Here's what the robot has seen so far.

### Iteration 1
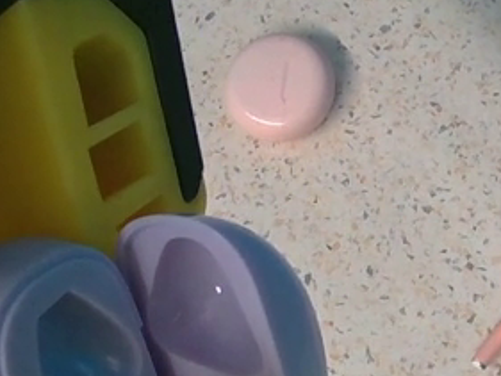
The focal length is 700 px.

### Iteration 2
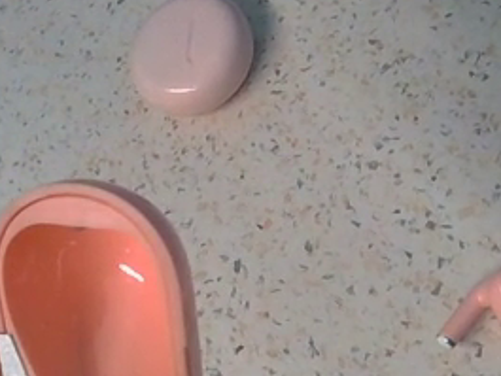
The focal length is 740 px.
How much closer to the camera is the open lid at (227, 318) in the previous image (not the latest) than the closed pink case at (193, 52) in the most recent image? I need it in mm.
190 mm.
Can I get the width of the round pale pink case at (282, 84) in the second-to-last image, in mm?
49 mm.
